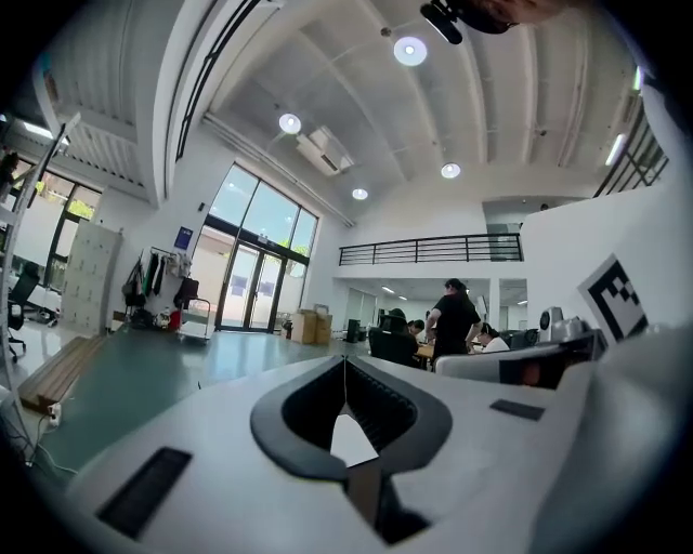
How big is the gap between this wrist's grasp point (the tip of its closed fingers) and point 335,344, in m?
5.400

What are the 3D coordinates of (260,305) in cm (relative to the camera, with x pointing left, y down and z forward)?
(240.6, 85.0, 435.1)

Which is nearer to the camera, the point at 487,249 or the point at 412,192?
the point at 487,249

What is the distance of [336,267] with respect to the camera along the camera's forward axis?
655.7 cm

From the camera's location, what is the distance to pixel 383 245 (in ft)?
18.475

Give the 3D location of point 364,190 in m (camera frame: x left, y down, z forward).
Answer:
(-0.659, -2.826, 5.032)

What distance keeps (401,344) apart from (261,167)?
5.320m

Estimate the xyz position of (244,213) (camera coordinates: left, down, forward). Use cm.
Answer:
(270.9, -169.3, 386.6)

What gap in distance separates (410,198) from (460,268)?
3.103m

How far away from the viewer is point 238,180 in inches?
142.90

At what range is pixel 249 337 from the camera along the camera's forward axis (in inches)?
141.82

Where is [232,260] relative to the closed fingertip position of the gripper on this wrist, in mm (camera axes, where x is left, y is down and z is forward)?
(2866, -460, 3580)

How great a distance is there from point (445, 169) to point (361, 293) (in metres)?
6.232

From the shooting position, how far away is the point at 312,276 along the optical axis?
18.375ft

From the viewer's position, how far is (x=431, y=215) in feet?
15.900

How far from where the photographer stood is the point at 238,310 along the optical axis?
3833mm

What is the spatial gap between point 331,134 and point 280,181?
6.620ft

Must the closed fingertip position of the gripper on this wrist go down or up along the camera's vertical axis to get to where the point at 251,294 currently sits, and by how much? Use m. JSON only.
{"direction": "down", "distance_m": 0.464}

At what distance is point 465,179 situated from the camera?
430.4cm

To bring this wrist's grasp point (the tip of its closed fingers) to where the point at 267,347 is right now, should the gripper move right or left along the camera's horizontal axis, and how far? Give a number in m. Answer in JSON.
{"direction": "left", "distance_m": 1.674}

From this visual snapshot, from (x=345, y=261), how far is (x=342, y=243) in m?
0.898

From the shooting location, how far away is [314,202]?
556.0 cm

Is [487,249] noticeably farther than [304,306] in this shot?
No

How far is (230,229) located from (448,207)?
21.152 feet

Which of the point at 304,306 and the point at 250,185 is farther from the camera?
the point at 304,306
